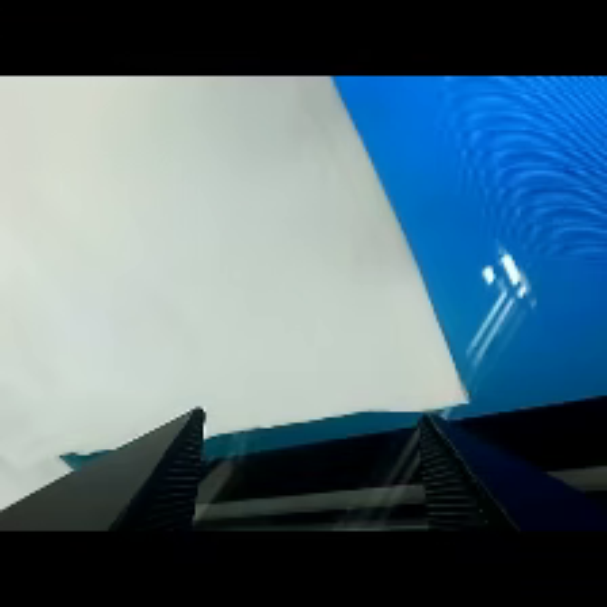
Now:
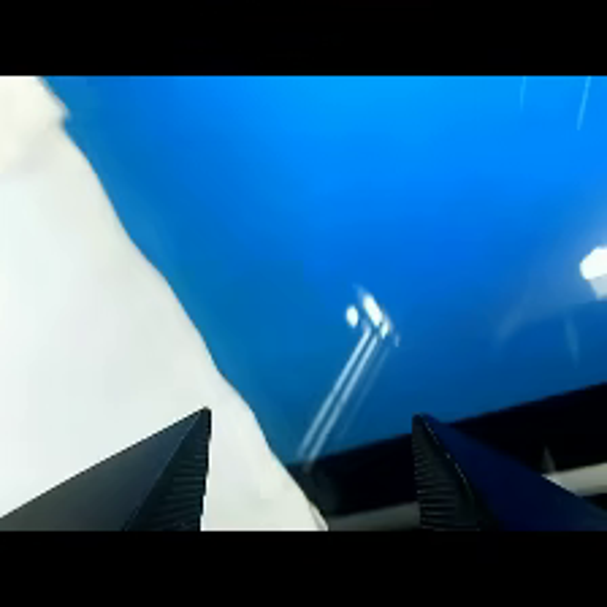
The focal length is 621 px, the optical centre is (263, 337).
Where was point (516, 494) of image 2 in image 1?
on the gripper
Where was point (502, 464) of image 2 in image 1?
on the gripper
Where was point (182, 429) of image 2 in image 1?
on the gripper
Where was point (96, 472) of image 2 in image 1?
on the gripper
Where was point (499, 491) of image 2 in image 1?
on the gripper
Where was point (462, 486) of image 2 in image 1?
on the gripper
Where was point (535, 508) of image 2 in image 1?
on the gripper
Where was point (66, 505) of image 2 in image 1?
on the gripper
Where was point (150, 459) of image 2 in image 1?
on the gripper
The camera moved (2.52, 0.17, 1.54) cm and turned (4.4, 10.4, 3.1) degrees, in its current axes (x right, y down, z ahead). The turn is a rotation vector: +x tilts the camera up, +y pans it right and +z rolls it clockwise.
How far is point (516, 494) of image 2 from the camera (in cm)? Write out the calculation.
Same point in image 1: it moves with the camera, so can't triangulate
Depth by eye: about 11.3 cm
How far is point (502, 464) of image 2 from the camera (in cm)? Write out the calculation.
Same point in image 1: it moves with the camera, so can't triangulate
Depth by eye: about 12.8 cm
